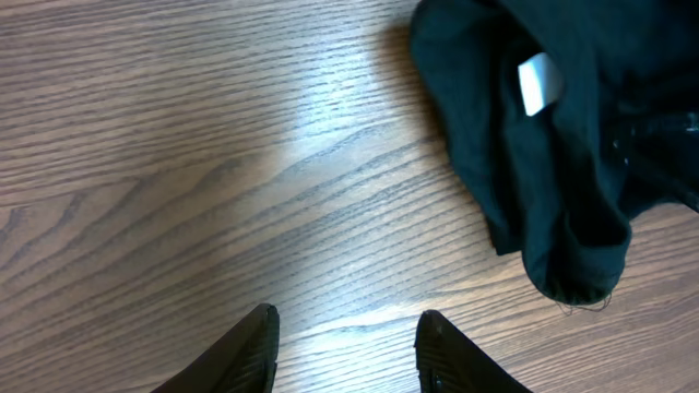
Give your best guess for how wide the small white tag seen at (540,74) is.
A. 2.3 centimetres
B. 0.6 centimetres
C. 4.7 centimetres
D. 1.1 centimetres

A

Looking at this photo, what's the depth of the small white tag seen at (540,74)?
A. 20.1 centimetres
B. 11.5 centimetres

A

